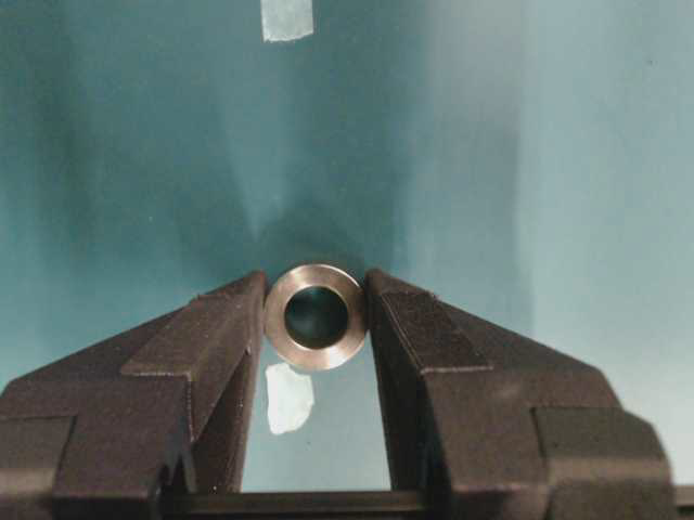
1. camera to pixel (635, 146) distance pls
14.7 centimeters
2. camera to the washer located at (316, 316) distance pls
16.9 centimeters
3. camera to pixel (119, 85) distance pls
14.4 centimeters
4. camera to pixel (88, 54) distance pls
14.3 centimeters
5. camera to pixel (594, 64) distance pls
14.4 centimeters
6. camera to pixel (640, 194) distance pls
14.9 centimeters
